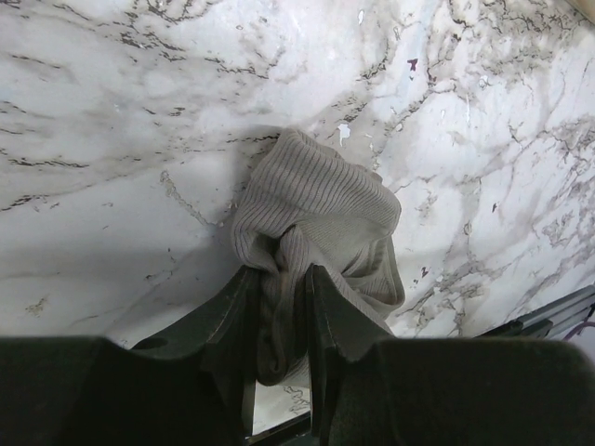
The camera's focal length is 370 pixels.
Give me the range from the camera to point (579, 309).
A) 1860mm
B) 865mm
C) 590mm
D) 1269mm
C) 590mm
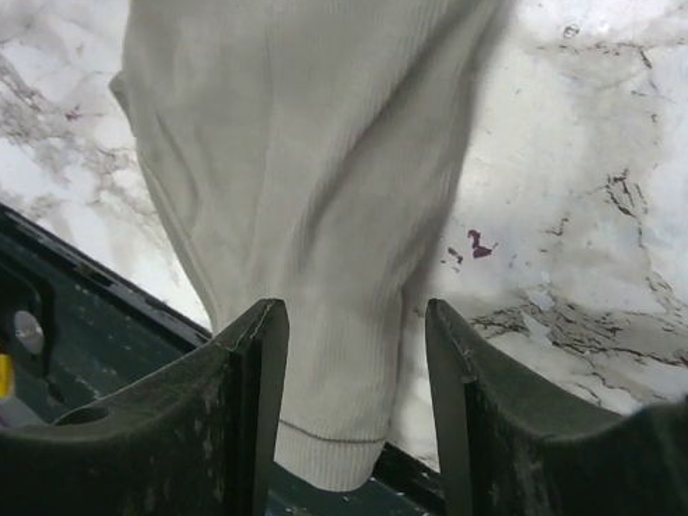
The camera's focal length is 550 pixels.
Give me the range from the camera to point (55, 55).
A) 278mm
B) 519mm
A) 278mm
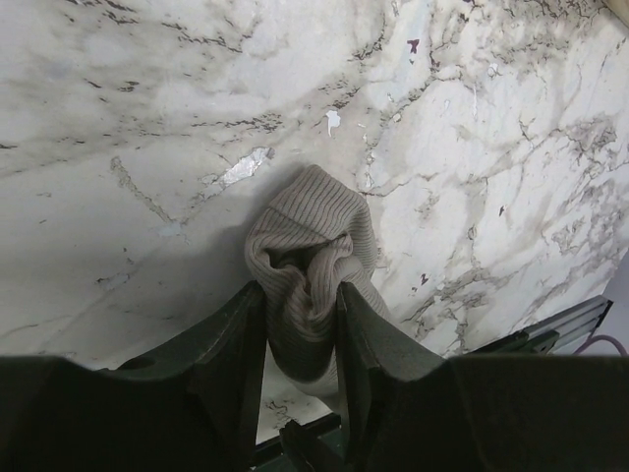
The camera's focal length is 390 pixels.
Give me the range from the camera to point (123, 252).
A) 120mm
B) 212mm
A) 120mm
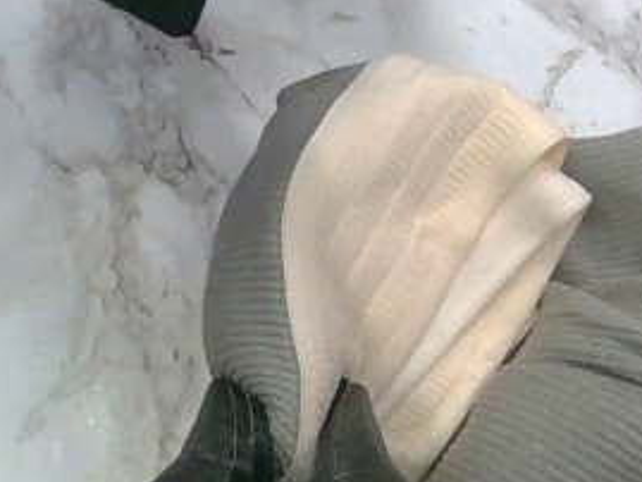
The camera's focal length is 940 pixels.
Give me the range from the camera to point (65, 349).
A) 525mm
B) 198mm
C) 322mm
B) 198mm
